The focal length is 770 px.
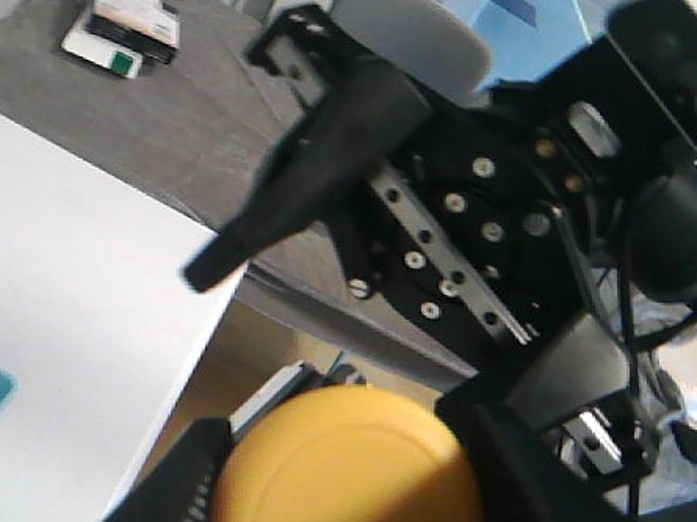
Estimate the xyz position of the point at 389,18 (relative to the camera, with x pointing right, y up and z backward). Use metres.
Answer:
(0.102, 0.607, -1.929)

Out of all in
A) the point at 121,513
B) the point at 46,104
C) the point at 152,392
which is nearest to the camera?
the point at 121,513

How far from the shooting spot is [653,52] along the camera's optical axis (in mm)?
192

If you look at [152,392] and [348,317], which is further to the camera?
[348,317]

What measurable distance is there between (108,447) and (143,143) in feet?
1.80

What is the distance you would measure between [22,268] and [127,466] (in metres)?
0.26

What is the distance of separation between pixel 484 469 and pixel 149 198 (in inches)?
39.03

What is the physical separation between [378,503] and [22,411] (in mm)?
698

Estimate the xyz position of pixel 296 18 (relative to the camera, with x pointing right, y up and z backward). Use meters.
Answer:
(-0.015, 0.070, -0.222)

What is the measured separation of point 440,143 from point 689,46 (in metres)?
0.07

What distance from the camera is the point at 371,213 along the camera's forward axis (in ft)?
0.74

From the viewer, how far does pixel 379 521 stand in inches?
3.85

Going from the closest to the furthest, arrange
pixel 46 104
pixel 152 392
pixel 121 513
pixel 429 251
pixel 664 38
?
pixel 121 513 → pixel 664 38 → pixel 429 251 → pixel 152 392 → pixel 46 104

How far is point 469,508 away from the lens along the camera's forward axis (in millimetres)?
101

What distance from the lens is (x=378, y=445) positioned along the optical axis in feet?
0.34

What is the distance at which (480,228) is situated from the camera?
21.5cm

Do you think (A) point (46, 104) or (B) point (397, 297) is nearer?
(B) point (397, 297)

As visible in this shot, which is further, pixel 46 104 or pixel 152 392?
pixel 46 104

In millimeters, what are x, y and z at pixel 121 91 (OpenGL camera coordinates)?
(-358, 267, -1231)

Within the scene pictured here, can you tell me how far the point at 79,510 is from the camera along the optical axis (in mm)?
674

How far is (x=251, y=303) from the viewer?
1.15 metres

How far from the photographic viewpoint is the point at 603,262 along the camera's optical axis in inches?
9.03

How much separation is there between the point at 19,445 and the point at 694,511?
55.0 centimetres
